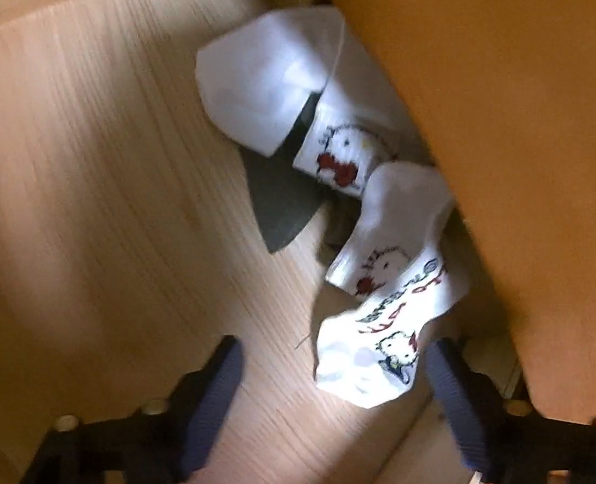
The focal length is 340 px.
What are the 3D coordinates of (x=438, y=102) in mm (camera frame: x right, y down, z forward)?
(37, -38, 78)

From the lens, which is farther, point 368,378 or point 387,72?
point 368,378

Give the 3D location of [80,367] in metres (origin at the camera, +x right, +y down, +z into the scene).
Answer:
(-0.092, 0.050, 0.110)

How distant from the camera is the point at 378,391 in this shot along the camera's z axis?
17.2 cm

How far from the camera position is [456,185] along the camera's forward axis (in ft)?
0.28

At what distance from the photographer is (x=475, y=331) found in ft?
0.77

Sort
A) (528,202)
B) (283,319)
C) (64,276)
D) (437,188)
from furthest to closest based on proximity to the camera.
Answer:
(283,319) → (437,188) → (64,276) → (528,202)

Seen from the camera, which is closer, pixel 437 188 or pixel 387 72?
pixel 387 72

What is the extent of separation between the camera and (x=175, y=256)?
144 mm

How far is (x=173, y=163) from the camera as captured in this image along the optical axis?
15.1 cm

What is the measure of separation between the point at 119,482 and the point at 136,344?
0.07 metres

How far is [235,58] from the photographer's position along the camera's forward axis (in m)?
0.15

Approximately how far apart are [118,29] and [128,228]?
0.389ft

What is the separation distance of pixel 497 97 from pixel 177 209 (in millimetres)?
135

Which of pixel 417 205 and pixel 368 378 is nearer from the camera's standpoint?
pixel 417 205

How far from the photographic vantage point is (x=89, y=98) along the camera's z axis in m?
0.13

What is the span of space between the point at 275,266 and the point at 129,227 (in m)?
0.07

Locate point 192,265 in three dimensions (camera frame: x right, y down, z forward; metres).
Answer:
(-0.049, 0.010, 0.147)

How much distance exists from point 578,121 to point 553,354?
0.258 feet

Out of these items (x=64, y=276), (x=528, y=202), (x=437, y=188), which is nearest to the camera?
(x=528, y=202)

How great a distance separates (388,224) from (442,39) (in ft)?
0.34

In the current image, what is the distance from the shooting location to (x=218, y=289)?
5.96 inches

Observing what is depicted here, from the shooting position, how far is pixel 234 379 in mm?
107
